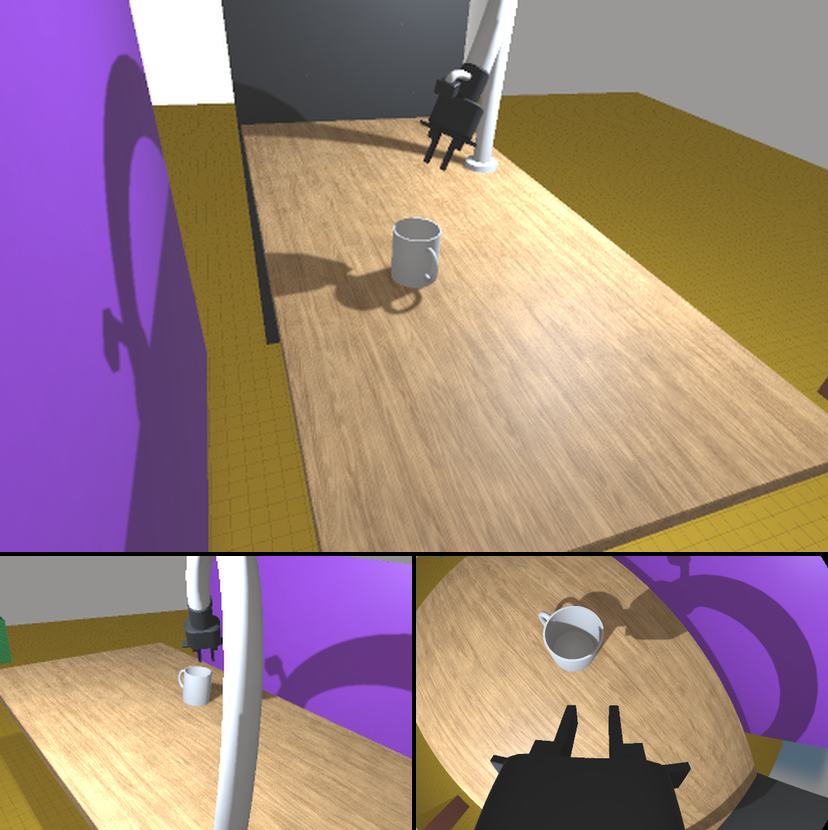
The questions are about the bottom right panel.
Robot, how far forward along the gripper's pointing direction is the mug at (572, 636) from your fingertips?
roughly 8.2 inches

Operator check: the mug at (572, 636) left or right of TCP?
left

